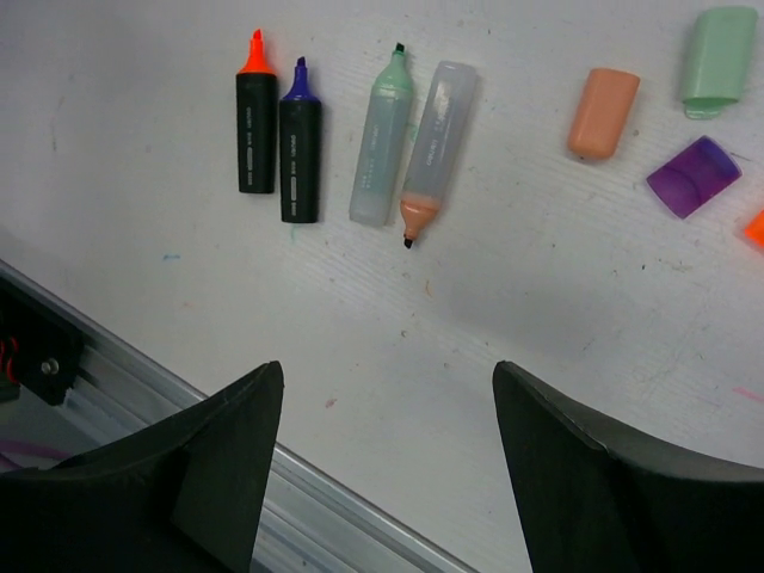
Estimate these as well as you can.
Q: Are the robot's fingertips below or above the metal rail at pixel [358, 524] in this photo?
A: Above.
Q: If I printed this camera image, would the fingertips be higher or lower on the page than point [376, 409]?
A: Higher.
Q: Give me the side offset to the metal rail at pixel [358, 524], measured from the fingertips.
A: Left 2.1 centimetres.
